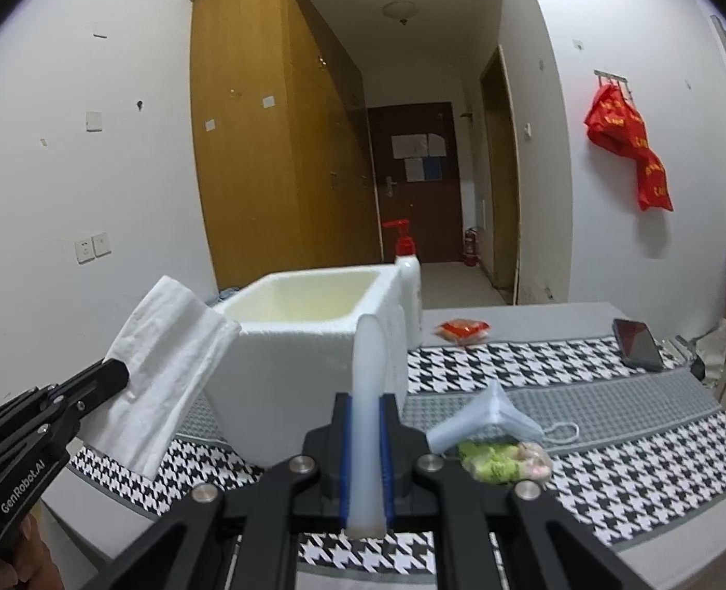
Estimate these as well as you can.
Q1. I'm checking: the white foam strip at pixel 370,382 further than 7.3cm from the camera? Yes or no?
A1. yes

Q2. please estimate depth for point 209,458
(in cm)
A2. about 29.9cm

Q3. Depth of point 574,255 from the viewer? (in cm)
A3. about 120.2cm

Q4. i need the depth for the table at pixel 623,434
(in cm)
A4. about 23.7cm

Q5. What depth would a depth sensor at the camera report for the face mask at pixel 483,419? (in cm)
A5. about 24.0cm

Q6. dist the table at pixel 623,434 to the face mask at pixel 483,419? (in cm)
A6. about 19.3cm

